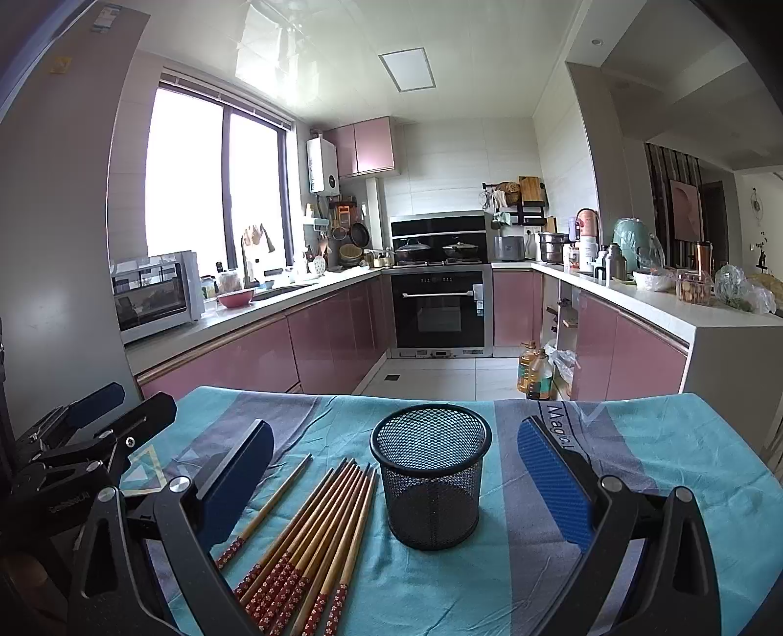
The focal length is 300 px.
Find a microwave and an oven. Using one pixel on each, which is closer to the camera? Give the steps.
Microwave: at (159, 294), depth ≈ 74.2 cm
Oven: at (441, 319), depth ≈ 248.4 cm
Compare the depths: 74.2 < 248.4
Closer: microwave
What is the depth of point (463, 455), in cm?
22.5
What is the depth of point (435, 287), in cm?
241.1
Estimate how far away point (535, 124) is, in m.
2.142
